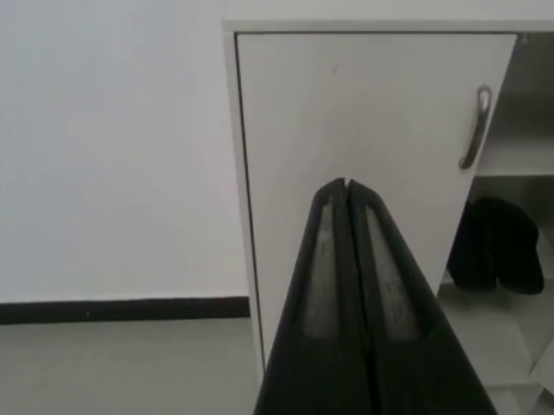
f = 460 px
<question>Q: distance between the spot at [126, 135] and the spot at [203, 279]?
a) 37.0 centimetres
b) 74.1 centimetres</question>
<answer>a) 37.0 centimetres</answer>
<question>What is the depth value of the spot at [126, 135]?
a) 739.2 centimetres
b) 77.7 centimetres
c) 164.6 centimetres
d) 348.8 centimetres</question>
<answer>b) 77.7 centimetres</answer>
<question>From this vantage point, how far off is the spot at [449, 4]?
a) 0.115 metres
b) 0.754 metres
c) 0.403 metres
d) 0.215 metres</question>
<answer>c) 0.403 metres</answer>
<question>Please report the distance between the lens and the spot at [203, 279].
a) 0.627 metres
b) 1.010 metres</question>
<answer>b) 1.010 metres</answer>
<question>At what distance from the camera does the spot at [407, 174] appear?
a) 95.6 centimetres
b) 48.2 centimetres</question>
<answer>b) 48.2 centimetres</answer>
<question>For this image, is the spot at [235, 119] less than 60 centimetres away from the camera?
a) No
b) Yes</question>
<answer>b) Yes</answer>
